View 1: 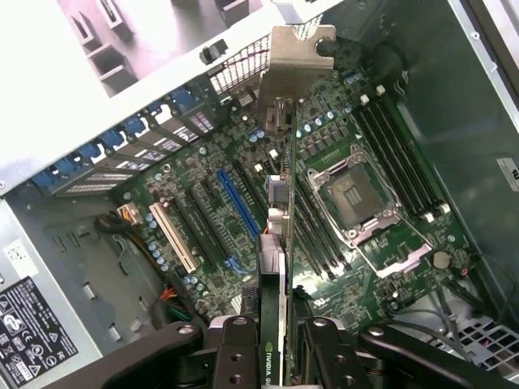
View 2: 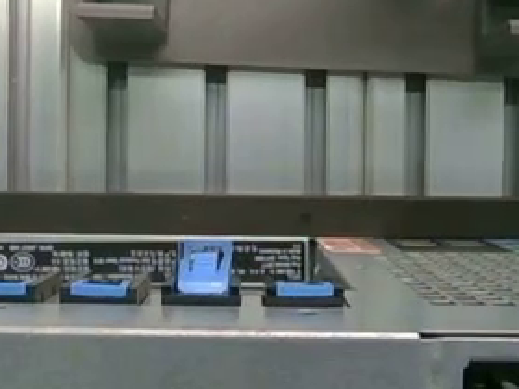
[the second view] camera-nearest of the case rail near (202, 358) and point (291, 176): case rail near (202, 358)
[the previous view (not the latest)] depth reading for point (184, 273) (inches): 14.3
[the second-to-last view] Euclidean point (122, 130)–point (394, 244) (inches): 12.0
